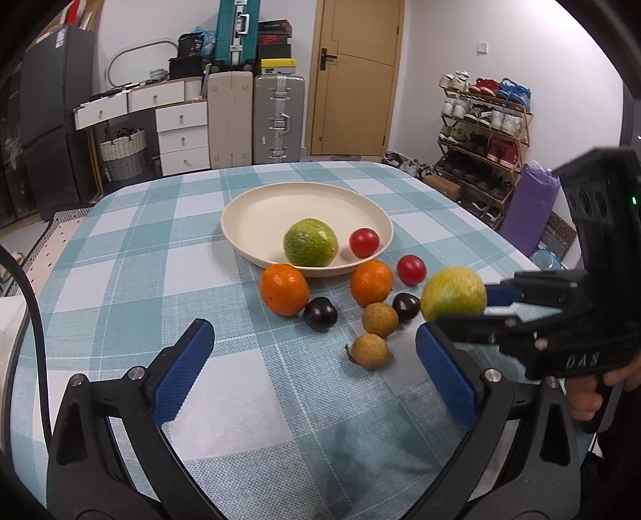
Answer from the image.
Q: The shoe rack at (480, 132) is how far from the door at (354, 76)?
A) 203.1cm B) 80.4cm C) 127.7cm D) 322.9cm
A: C)
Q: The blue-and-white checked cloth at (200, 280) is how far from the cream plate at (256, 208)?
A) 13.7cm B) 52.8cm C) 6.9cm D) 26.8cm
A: A)
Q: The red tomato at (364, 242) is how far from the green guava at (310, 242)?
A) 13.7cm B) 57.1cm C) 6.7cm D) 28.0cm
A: C)
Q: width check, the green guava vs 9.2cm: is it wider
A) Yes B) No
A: B)
